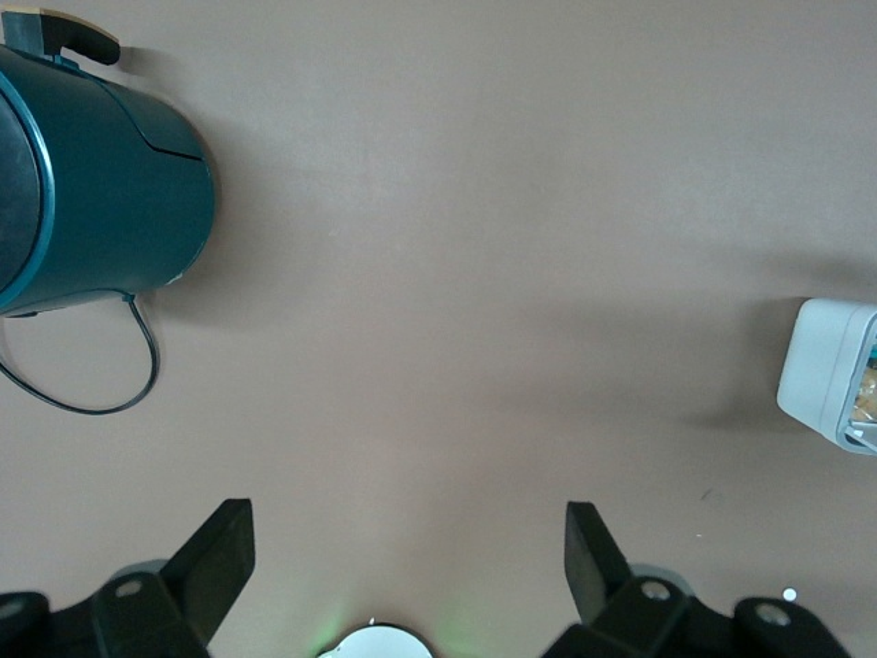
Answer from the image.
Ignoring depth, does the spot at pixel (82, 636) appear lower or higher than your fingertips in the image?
lower

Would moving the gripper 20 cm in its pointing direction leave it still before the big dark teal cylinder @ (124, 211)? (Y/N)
Y

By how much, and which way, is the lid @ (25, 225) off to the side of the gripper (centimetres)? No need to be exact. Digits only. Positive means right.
-29

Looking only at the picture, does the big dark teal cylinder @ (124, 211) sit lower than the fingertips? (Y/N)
N

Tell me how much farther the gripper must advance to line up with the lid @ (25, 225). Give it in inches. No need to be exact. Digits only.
9

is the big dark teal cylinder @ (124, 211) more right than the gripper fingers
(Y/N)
N

